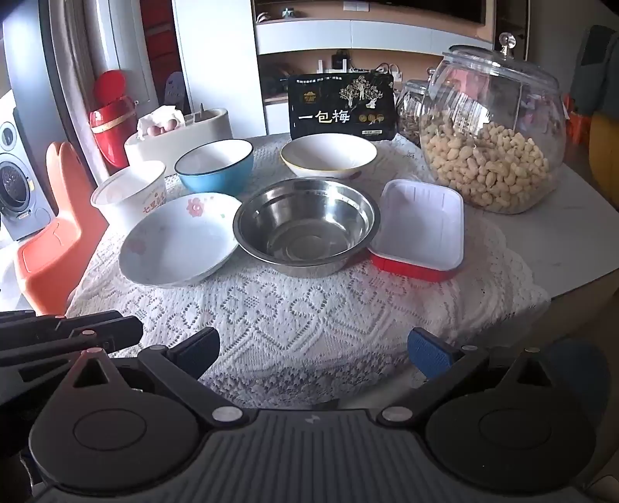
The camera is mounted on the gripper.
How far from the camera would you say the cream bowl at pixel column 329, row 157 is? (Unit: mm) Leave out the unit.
488
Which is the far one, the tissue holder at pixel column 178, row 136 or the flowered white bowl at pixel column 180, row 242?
tissue holder
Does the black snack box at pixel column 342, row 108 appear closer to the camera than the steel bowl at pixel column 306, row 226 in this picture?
No
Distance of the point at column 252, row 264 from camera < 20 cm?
No
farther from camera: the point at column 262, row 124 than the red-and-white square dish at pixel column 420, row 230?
Yes
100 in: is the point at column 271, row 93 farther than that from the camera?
No
